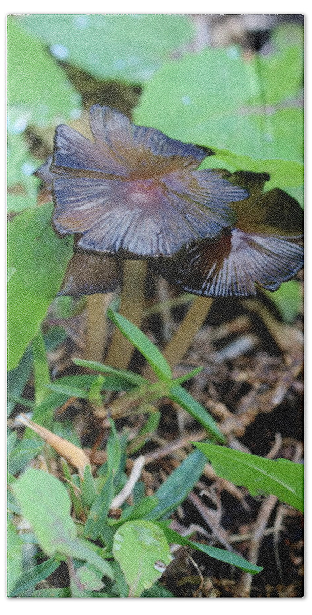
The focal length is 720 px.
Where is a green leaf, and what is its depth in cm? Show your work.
Position in the image: (112, 40)
Edges: (24, 27), (187, 42)
Size in the image = sqrt((187 - 24)^2 + (42 - 27)^2) = 164 px
Real size: about 3.7 cm
Depth = focal length * real size / size in the image = 720 * 3.7 / 164 = 16.2 cm
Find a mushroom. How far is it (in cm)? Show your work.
Position in the image: (134, 200)
Edges: (93, 106), (127, 365)
Size in the image = sqrt((127 - 93)^2 + (365 - 106)^2) = 261 px
Real size: about 5.8 cm
Depth = focal length * real size / size in the image = 720 * 5.8 / 261 = 16.0 cm
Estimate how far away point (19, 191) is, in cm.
16.2
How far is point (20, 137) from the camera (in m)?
0.16
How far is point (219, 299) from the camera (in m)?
0.16
